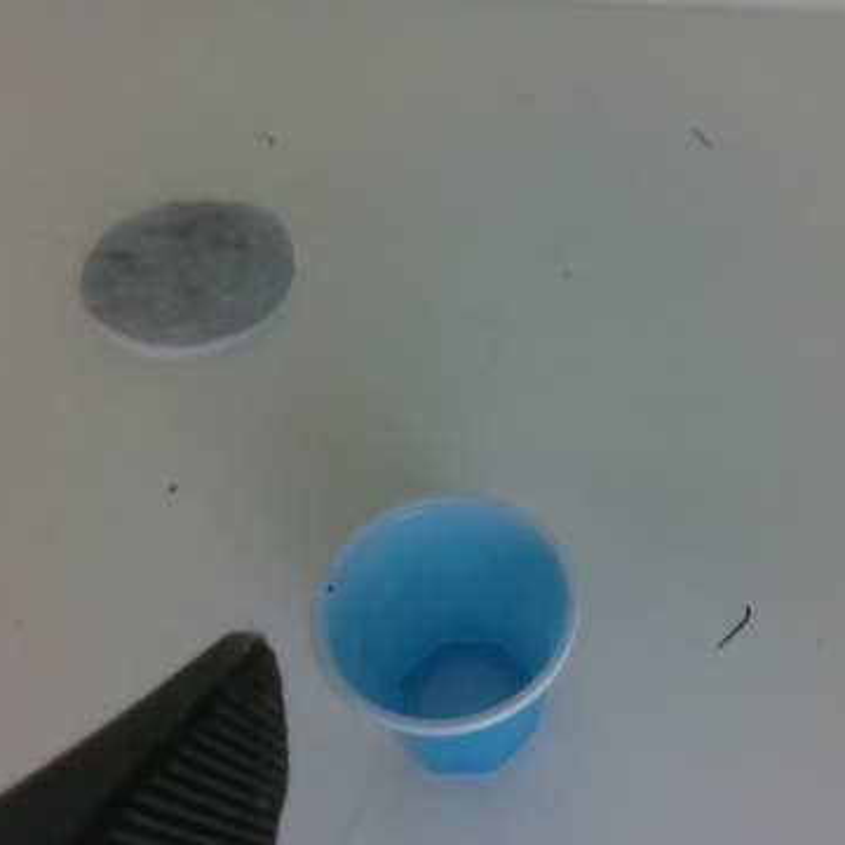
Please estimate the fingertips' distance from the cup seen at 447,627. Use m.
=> It's 0.231 metres.
